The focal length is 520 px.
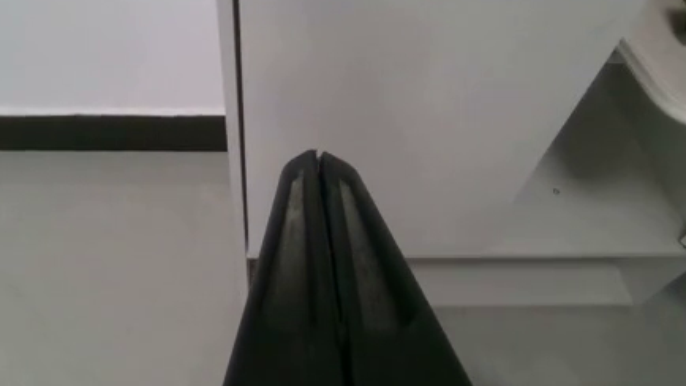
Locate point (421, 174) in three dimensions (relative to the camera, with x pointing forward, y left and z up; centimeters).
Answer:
(39.3, -5.6, 1.4)

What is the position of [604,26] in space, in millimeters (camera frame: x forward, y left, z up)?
(309, -146, 94)

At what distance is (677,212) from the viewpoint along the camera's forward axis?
0.552 meters

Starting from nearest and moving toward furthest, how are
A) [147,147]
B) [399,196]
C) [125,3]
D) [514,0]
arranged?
1. [514,0]
2. [399,196]
3. [125,3]
4. [147,147]

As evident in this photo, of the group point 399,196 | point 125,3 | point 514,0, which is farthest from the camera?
point 125,3

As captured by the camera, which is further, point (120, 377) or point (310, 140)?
point (120, 377)

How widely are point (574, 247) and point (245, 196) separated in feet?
1.069

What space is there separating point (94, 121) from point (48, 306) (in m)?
0.233

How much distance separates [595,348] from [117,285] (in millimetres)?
544

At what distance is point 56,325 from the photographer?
20.65 inches

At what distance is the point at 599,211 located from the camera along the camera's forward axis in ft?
1.790

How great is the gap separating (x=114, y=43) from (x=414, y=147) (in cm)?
37.8

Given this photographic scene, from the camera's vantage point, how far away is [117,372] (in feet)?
1.664

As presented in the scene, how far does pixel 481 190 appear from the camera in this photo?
0.418 m

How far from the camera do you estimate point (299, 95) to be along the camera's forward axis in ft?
1.040

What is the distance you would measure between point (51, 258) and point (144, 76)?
0.791 ft

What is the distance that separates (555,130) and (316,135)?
0.542 ft

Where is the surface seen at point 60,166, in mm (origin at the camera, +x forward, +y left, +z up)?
(632, 370, 34)

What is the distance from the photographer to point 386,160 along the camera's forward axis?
376mm

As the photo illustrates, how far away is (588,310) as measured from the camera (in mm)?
642

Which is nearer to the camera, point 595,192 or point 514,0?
point 514,0

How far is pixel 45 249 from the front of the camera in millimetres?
570
